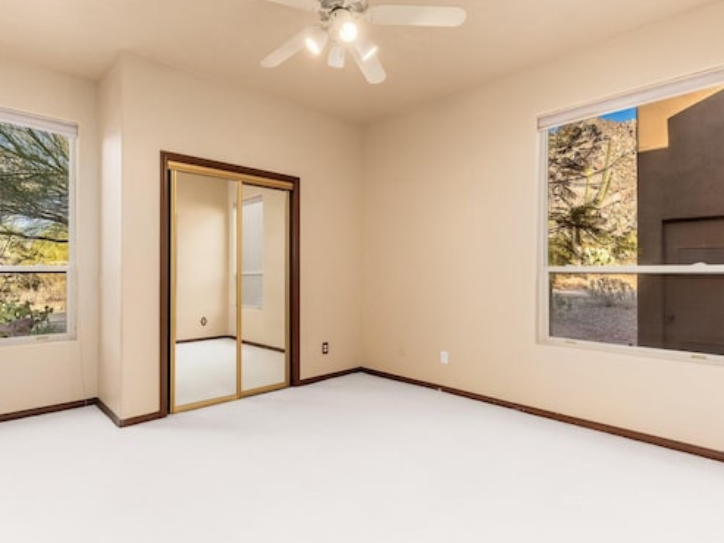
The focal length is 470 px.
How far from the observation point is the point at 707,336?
2983 millimetres

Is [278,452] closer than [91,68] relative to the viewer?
Yes

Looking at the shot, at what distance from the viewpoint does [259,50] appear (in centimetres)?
331

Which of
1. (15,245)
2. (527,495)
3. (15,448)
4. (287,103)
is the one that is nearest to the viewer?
(527,495)

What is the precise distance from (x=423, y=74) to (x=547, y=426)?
2837 millimetres

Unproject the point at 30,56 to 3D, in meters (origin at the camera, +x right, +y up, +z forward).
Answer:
(-2.41, 1.56, 3.30)

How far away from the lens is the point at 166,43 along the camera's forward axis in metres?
3.16

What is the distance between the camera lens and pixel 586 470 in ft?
8.80

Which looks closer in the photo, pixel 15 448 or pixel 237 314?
pixel 15 448

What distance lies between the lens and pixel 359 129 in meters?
5.02

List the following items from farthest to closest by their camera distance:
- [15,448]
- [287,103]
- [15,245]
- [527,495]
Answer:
1. [287,103]
2. [15,245]
3. [15,448]
4. [527,495]

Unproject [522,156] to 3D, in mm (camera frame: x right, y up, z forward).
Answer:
(1255, 909, 3720)

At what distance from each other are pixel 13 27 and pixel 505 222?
12.1 ft

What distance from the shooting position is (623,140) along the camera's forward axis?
331 cm

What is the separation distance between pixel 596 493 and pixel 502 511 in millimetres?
556

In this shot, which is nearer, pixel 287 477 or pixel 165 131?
pixel 287 477

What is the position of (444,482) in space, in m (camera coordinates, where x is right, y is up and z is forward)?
(0.43, -1.12, 2.50)

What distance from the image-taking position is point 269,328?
14.1 ft

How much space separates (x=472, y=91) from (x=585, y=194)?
1.32 meters

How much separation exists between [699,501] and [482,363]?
1787 millimetres

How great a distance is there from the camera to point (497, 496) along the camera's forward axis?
2.36 metres

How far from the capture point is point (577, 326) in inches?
139

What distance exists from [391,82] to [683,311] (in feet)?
8.93
